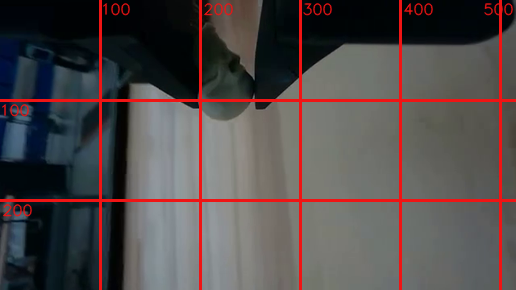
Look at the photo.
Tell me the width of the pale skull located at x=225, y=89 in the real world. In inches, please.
0.6 in

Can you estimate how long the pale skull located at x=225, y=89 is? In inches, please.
1.1 in

